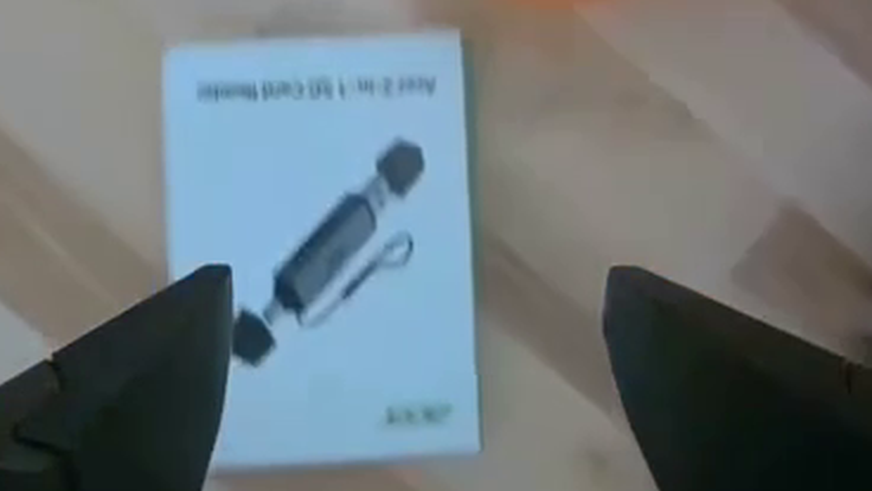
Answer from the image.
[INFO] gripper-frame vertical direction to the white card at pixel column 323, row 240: down
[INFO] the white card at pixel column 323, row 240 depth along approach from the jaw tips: 9.9 centimetres
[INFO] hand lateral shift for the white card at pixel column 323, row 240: left by 1.8 centimetres
